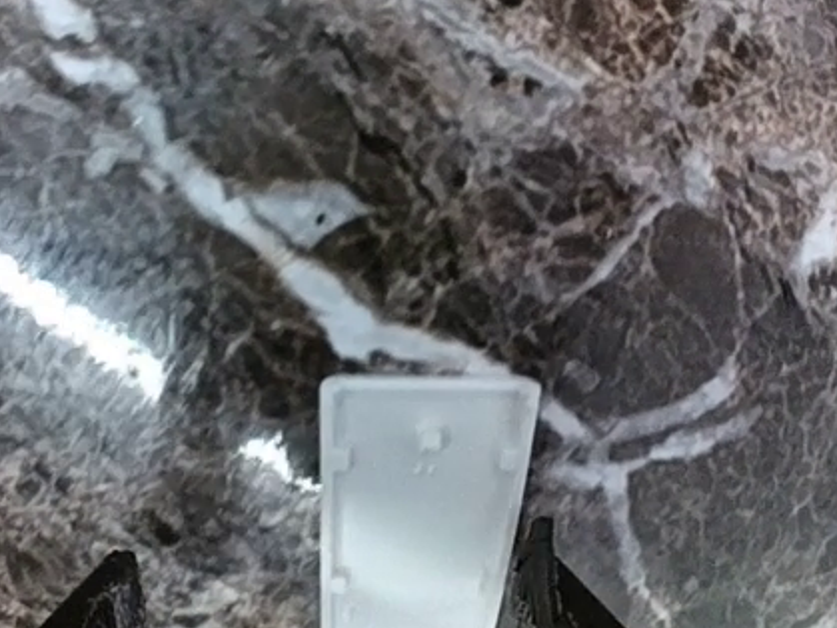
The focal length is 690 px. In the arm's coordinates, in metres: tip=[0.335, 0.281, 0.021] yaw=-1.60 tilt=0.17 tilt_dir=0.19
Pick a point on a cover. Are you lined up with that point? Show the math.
Cover: at (424, 537)
Going straight down, the gripper lands at: (329, 561)
Offset right in the picture ~ 0.014 m
Offset up in the picture ~ 0.005 m
Picture right, in the arm's axes = (cos(yaw), sin(yaw)) = (cos(-1.60), sin(-1.60)) = (-0.029, -1.000)
Picture up, in the arm's axes = (-sin(yaw), cos(yaw)) = (1.000, -0.029)
Move = offset right * picture right + offset up * picture up = 0.014 * (-0.029, -1.000) + 0.005 * (1.000, -0.029) = (0.005, -0.014) m
New position = tip + move = (0.335, 0.281) + (0.005, -0.014) = (0.340, 0.267) m
Length of the move = sqrt(0.005**2 + (-0.014)**2) = 0.015 m
Lined up (within 0.02 m)? 0.015 < 0.02, so yes
